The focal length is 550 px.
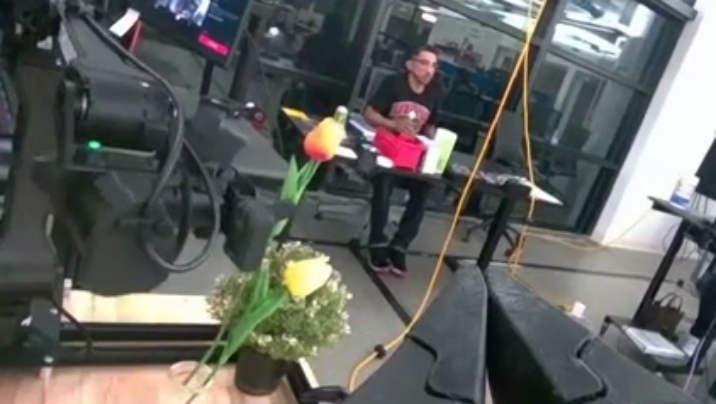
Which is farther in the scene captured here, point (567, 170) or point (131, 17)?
point (567, 170)

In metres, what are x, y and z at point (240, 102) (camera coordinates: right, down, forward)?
(-0.340, -0.295, 1.686)

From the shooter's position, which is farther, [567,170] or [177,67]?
[567,170]

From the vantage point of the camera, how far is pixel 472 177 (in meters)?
2.719

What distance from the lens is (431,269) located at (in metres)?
3.610

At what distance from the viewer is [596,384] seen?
60 mm

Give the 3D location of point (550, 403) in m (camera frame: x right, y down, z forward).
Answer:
(0.022, 0.023, 0.062)

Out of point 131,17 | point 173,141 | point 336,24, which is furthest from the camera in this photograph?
point 336,24

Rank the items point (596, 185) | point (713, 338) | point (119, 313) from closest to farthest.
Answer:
point (119, 313) → point (713, 338) → point (596, 185)

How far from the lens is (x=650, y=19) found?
4.797m

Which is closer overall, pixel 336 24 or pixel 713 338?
pixel 713 338

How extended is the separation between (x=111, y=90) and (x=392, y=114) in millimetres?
2795

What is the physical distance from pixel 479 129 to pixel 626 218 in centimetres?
216.4

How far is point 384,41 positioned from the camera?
3891 millimetres

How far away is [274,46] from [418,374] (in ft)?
12.322

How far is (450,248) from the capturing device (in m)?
3.997

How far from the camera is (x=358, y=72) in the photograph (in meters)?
3.796

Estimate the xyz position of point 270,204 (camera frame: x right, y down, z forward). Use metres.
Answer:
(-0.075, 0.002, 0.505)

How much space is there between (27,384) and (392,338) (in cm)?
208.0

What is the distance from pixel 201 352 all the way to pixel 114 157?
0.495 metres

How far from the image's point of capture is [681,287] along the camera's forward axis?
3.512m

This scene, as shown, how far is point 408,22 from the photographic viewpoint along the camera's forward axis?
12.782ft

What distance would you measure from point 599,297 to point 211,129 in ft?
13.500
